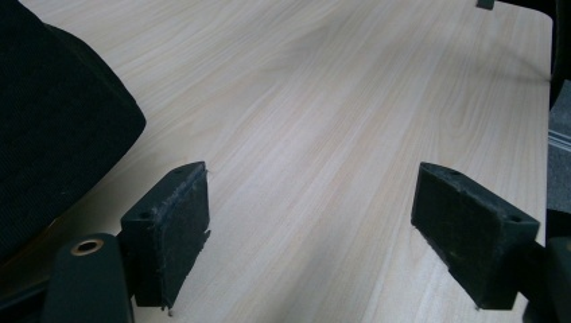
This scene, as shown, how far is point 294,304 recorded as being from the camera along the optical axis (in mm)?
158

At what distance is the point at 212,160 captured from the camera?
0.22 metres

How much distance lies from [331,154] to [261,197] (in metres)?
0.07

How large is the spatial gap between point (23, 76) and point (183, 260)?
0.325 ft

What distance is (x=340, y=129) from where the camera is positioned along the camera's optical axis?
0.793ft

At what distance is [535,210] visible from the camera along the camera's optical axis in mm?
201

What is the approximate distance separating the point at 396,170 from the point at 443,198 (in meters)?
0.14

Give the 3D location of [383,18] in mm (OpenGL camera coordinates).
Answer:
(123, 181, -366)

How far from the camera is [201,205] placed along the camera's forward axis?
0.288ft

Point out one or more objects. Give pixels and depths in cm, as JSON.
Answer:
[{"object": "hat", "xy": [54, 128], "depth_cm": 11.6}]

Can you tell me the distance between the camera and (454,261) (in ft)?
0.27

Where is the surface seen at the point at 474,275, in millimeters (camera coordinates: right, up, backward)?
(47, -28, -73)

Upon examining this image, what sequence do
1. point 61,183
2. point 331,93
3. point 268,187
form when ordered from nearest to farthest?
point 61,183 < point 268,187 < point 331,93

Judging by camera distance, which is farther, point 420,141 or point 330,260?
point 420,141

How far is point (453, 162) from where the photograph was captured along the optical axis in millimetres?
225

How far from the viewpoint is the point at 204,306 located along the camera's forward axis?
0.512 feet

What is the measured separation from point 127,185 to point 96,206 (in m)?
0.02

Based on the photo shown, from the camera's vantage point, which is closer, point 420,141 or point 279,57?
point 420,141
